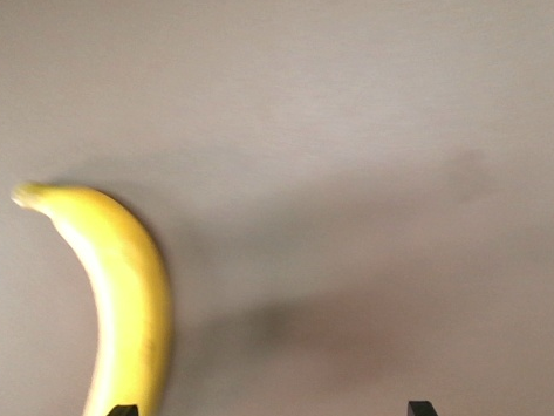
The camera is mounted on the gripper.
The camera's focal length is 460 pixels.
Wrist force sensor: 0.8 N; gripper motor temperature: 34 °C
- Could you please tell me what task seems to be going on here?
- The robot seems to be moving its open gripper near a banana, perhaps to pick it up.
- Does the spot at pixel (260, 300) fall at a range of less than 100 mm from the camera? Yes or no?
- no
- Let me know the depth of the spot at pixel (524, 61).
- approximately 262 mm
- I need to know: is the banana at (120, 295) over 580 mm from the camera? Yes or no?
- no
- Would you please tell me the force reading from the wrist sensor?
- The wrist force sensor reads 0.8 N.
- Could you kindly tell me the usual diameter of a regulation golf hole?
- About 10.8 cm (4.25 inches)
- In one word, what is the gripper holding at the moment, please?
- Nothing
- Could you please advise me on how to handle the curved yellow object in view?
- Grip it gently around the middle, as squeezing too hard could bruise it.
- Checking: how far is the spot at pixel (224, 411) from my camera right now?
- approximately 302 mm
